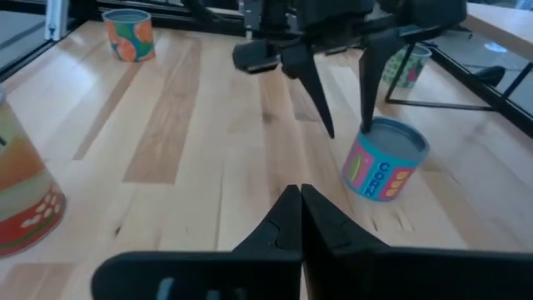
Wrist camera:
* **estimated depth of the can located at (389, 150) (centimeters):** 23.0
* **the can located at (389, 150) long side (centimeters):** 7.9
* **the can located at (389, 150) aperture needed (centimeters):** 5.6
